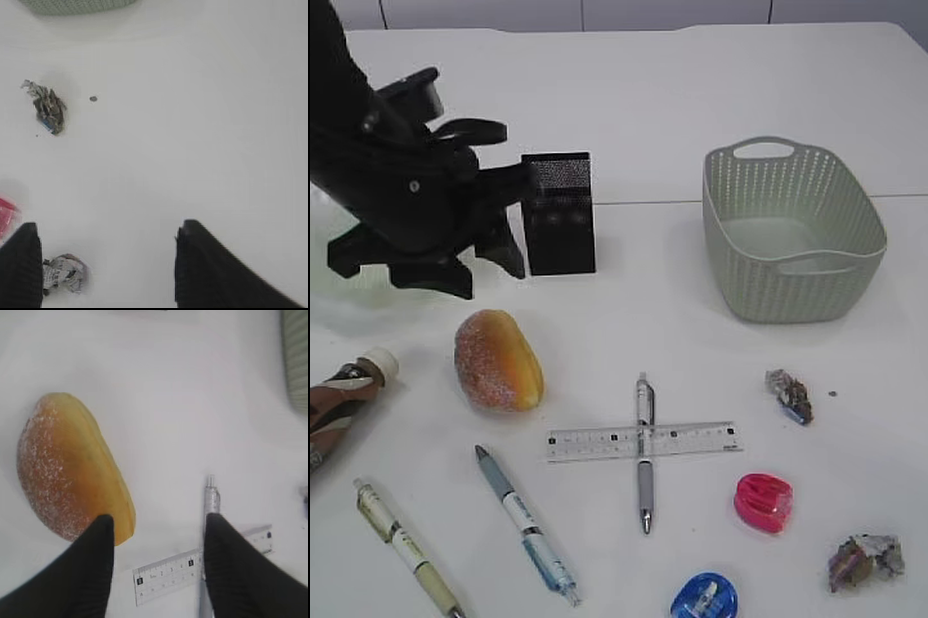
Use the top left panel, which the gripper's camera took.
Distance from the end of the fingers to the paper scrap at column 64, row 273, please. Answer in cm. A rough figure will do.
18 centimeters
